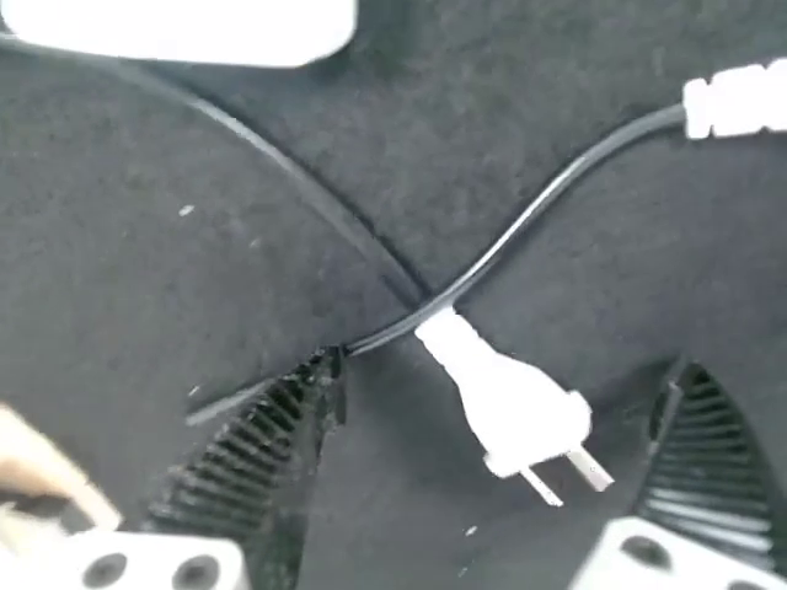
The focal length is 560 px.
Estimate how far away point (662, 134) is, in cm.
9.5
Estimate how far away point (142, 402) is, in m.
0.140
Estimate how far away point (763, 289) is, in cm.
10.6
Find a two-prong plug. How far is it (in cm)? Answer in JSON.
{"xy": [523, 424], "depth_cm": 12.3}
